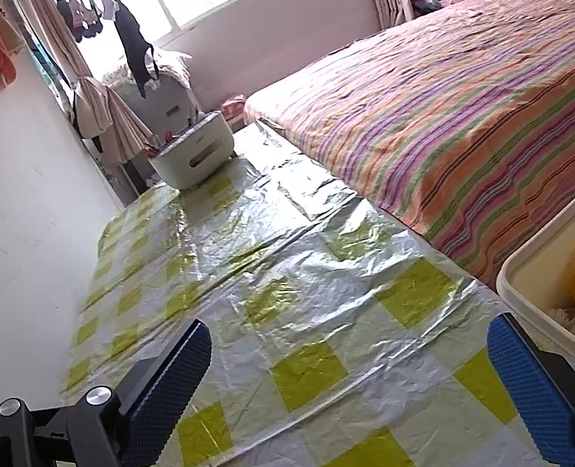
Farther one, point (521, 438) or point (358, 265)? point (358, 265)
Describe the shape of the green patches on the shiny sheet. The green patches are roughly square.
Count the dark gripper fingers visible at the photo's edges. Two fingers
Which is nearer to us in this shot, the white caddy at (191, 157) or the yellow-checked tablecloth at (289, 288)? the yellow-checked tablecloth
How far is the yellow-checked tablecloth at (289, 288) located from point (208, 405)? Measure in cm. 14.7 centimetres
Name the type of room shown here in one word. Bedroom
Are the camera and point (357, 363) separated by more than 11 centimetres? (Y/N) Y
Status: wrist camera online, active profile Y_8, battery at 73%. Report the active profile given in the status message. The active profile is Y_8.
